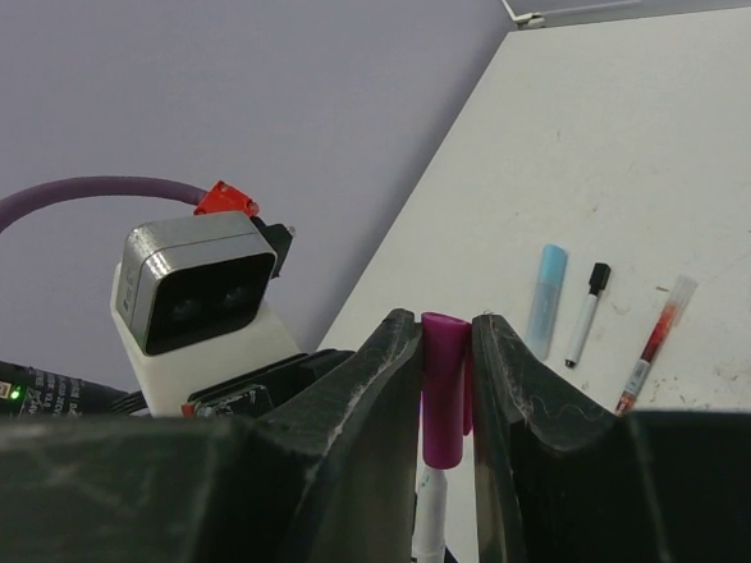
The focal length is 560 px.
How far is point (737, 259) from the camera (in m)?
0.470
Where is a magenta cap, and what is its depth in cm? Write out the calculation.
Location: (444, 329)
Endpoints: (445, 316), (445, 468)
Apparent span = 468 - 316 = 152 px
True span: about 3.8 cm
Depth = focal length * true span / apparent span = 560 * 3.8 / 152 = 14.0 cm
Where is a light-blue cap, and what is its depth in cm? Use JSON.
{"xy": [554, 256], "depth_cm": 56.4}
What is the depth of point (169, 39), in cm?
55.3
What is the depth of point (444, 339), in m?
0.132
